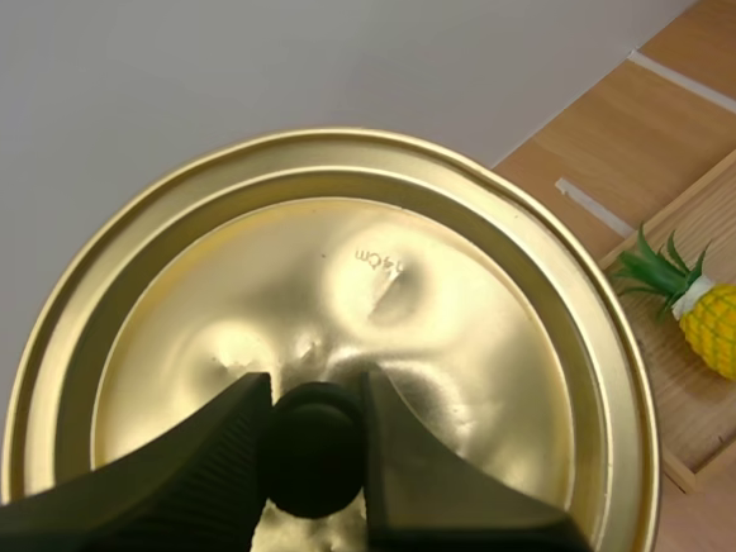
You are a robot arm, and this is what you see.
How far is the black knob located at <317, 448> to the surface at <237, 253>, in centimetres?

6.4cm

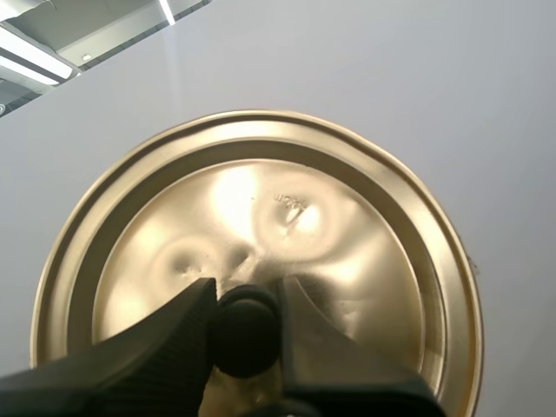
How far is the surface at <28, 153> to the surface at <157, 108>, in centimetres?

14.3cm

